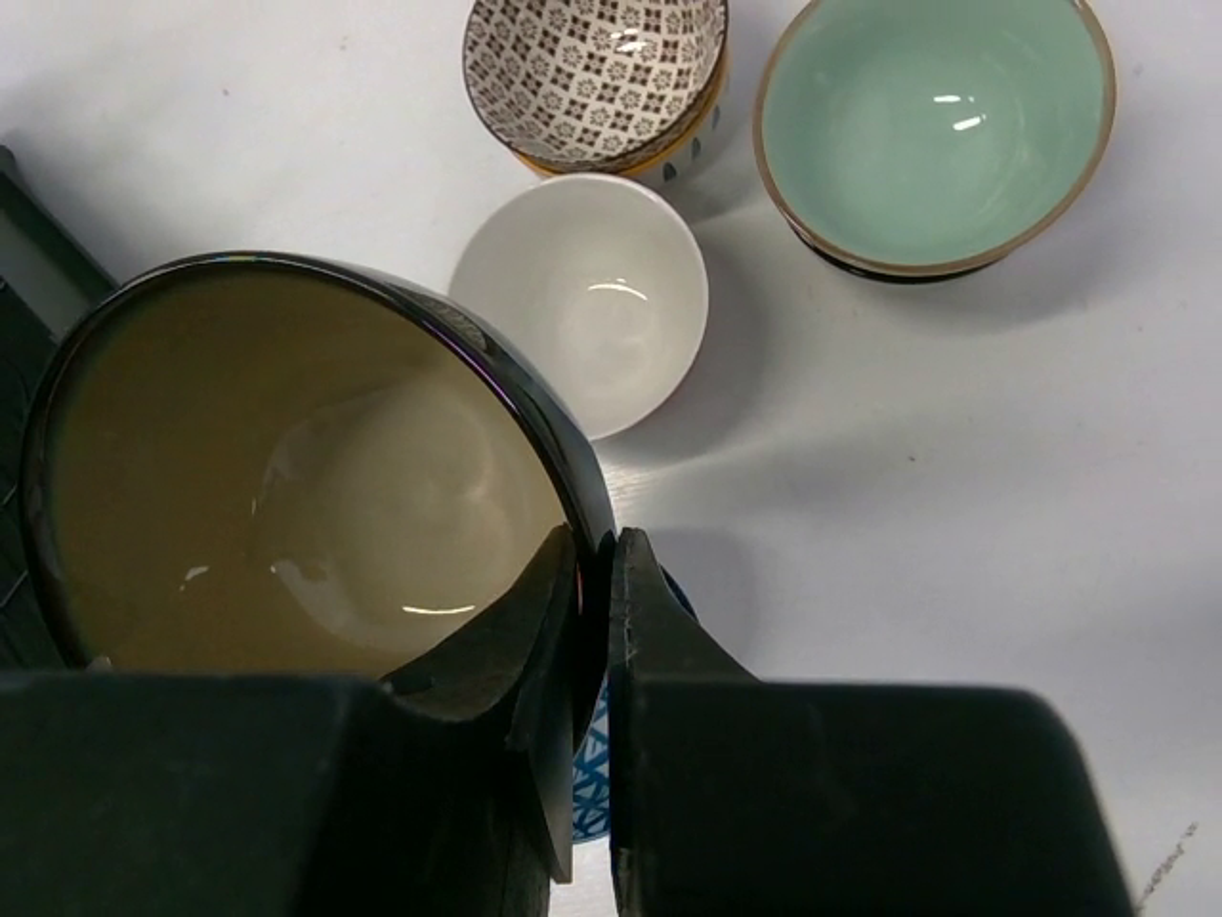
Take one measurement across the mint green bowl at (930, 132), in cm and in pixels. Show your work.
True size ≈ 11.8 cm
Opposite edges: (755, 140), (1106, 140)
Size in pixels = 1106 - 755 = 351 px
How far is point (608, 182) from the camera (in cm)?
31.3
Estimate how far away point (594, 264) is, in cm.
35.2
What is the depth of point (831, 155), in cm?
29.8
